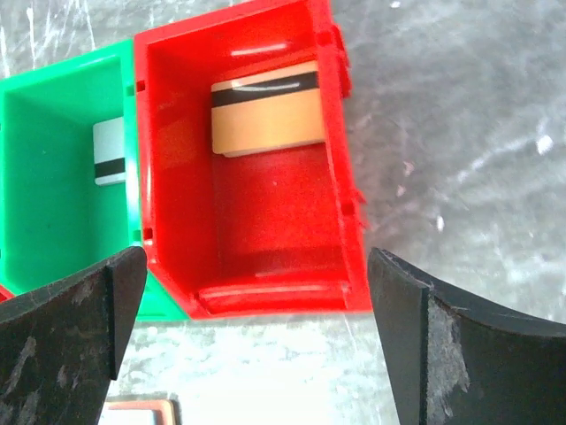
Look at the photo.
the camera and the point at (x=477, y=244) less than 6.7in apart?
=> No.
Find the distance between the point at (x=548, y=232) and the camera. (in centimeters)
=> It's about 22.9cm away.
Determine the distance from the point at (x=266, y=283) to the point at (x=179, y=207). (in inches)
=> I get 2.8in.
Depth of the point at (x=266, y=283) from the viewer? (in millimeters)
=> I'd say 230mm.
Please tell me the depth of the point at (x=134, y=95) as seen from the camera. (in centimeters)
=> Around 22.6cm.
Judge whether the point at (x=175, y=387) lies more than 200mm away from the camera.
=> Yes.
